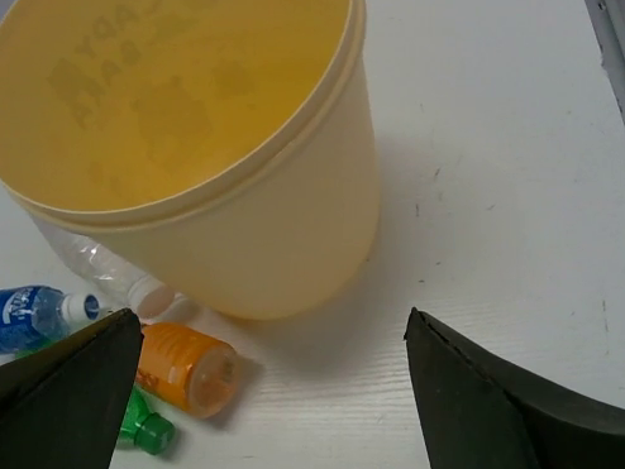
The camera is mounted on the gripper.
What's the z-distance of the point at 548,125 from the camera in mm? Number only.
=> 473
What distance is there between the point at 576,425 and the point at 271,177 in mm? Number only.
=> 188
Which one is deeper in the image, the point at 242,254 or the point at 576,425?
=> point at 242,254
